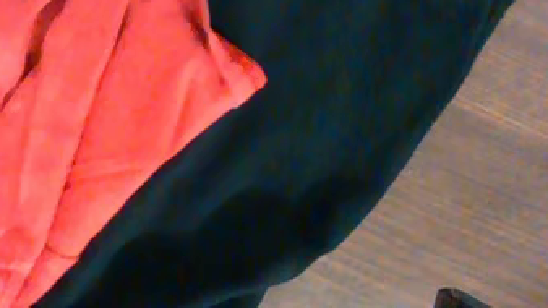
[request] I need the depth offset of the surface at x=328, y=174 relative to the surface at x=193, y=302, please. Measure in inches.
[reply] 1.6
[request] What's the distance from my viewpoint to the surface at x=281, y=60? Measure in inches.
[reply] 9.6
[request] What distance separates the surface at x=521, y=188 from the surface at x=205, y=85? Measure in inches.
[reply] 6.6
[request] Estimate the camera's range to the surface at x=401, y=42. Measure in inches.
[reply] 10.4
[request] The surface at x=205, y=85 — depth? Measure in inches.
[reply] 8.6
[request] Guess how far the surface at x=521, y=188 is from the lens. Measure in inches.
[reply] 11.2
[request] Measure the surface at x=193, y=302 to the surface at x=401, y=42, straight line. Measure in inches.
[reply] 6.1
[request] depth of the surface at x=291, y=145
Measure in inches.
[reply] 9.7
